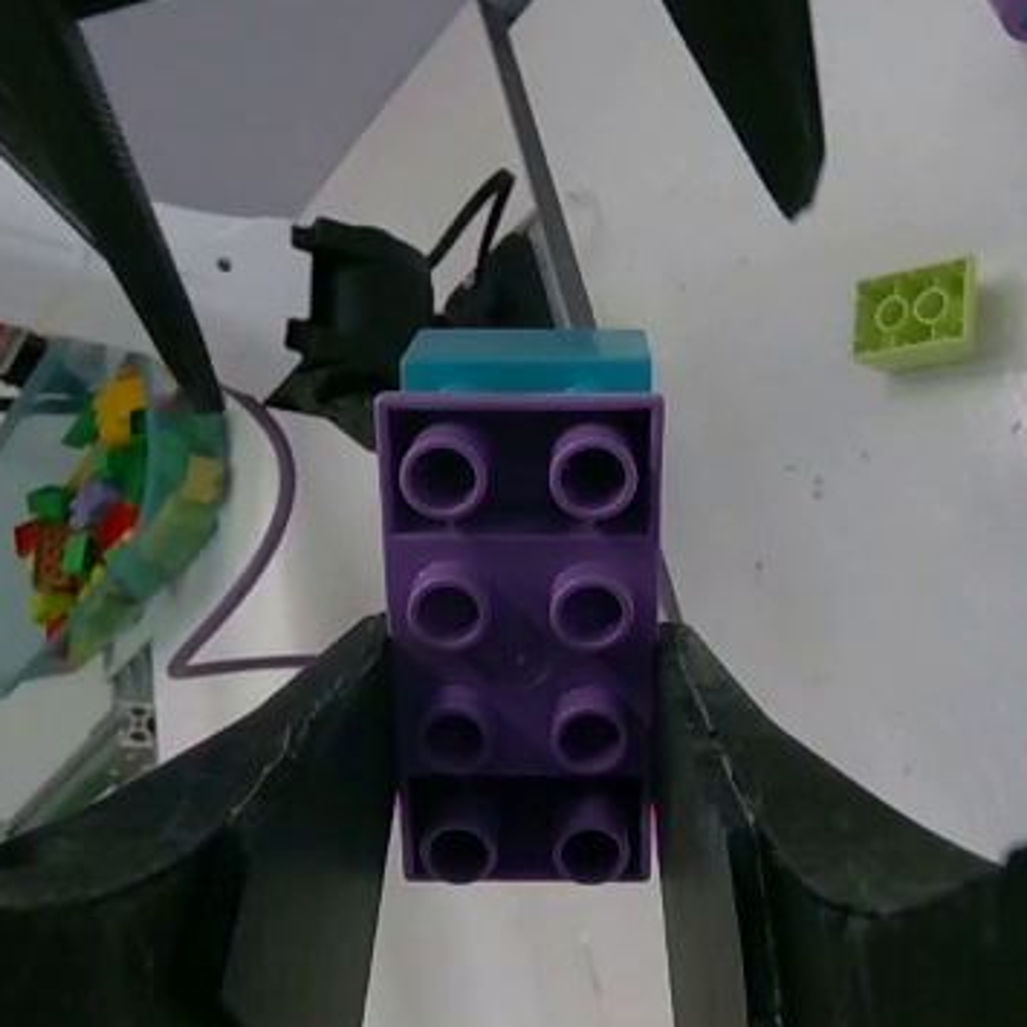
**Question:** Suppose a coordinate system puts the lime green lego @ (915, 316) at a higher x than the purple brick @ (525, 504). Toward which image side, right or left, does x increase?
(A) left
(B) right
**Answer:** B

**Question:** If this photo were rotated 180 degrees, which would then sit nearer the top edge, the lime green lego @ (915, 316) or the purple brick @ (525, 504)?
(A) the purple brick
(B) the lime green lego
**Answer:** A

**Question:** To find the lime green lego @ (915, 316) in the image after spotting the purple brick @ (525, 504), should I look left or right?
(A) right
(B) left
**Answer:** A

